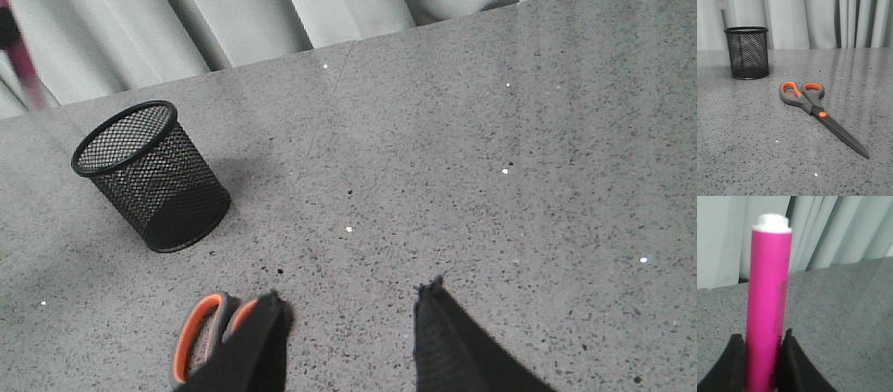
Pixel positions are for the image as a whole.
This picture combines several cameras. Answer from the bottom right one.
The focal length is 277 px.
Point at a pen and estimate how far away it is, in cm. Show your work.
Location: (764, 322)
Edge pixels: (747, 317), (783, 320)
Size in pixels = sqrt((783 - 747)**2 + (320 - 317)**2) = 36 px
True size ~ 1.3 cm
Depth = focal length * true size / size in pixels = 277 * 1.3 / 36 = 10.0 cm
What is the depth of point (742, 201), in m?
0.39
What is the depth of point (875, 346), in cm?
44.9
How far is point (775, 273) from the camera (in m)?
0.09
